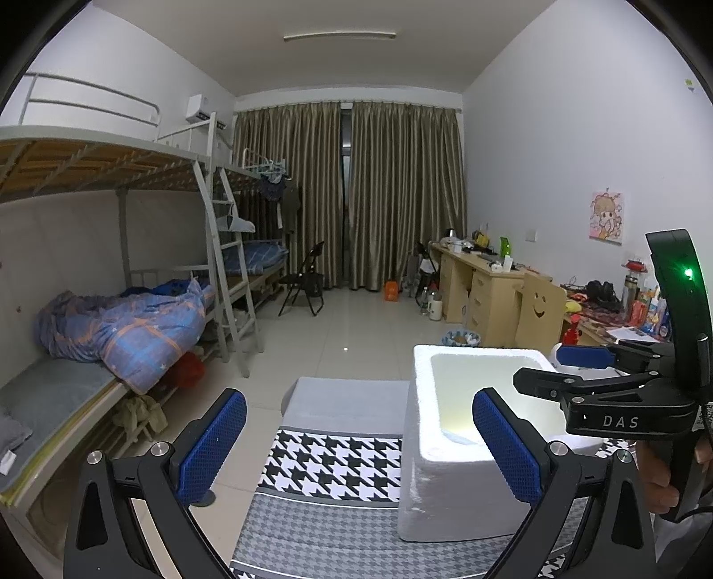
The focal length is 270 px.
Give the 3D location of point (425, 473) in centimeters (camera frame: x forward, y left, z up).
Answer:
(16.9, -4.8, -11.8)

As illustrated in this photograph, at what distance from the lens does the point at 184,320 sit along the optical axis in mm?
1155

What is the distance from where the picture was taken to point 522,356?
0.969 feet

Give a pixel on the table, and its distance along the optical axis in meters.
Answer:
(334, 459), 0.341 meters

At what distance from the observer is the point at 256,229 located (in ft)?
11.906

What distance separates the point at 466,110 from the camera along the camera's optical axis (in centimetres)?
293.7

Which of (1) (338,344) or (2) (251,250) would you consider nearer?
(1) (338,344)

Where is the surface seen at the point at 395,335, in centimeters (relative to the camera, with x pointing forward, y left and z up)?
(251.1, -33.7, -23.2)

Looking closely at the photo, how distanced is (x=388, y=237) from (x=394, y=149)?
49.59 inches

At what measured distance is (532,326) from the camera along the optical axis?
1191 mm

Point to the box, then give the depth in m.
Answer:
(446, 468), 0.164 m

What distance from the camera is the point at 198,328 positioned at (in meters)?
1.232

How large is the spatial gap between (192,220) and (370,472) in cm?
332.5

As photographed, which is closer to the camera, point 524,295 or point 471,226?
point 524,295

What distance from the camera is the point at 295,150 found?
327.9cm

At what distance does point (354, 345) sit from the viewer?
7.558 ft

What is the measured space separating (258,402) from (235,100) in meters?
4.255

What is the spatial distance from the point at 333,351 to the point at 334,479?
1.908m

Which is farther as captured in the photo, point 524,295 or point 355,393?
point 524,295
